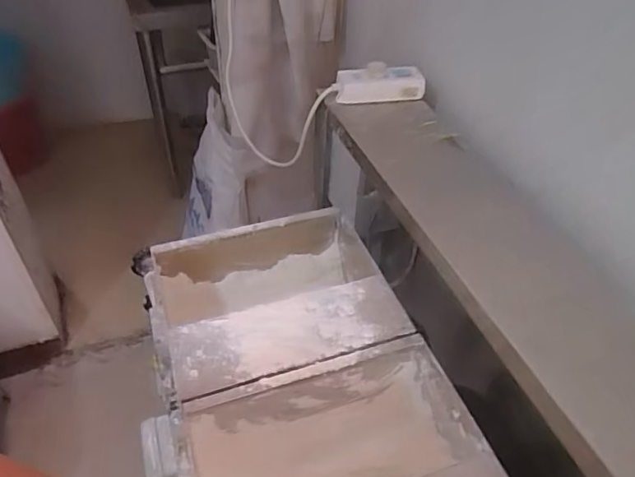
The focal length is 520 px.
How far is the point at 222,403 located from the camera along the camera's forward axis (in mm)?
552

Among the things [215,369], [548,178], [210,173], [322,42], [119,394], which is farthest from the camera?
[119,394]

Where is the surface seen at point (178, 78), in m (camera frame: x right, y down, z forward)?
(-0.514, -0.590, 1.925)

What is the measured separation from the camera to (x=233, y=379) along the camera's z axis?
1.856ft

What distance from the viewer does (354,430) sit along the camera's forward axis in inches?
26.21

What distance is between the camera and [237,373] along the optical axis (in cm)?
57.1

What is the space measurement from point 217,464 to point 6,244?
1009mm

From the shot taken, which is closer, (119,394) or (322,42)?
(322,42)

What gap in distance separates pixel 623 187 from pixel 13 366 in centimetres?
166.5

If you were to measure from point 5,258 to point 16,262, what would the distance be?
0.034 metres

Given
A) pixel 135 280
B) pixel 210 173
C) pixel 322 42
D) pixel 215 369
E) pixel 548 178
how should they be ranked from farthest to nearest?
pixel 135 280 > pixel 210 173 > pixel 322 42 > pixel 548 178 > pixel 215 369

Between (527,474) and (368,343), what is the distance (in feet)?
1.214

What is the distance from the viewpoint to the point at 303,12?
1.168 meters

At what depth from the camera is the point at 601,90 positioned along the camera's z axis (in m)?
0.678

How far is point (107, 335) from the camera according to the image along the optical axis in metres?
1.691

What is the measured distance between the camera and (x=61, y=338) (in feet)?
5.267

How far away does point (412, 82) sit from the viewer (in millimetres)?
876

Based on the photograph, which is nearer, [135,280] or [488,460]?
[488,460]

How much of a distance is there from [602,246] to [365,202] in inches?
15.06

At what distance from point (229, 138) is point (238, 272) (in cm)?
61.8

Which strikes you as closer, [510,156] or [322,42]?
[510,156]

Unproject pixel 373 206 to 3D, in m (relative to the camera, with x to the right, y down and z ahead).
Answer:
(0.101, -0.058, 0.953)

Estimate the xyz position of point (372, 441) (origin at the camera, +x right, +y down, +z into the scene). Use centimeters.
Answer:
(6.8, 25.1, 64.7)
